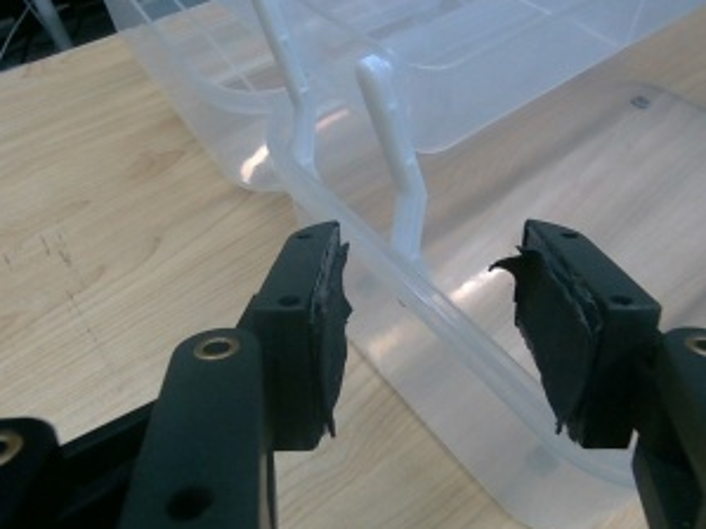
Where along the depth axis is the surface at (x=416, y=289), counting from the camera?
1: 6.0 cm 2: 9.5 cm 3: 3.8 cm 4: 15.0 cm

4

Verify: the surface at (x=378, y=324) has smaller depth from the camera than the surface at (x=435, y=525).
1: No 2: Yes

1

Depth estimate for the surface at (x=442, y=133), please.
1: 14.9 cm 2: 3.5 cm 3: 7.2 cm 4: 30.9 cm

1

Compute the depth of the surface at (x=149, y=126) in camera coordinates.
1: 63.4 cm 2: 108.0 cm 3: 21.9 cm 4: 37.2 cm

4

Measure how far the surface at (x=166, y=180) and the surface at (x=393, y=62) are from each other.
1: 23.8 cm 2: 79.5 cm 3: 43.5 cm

1

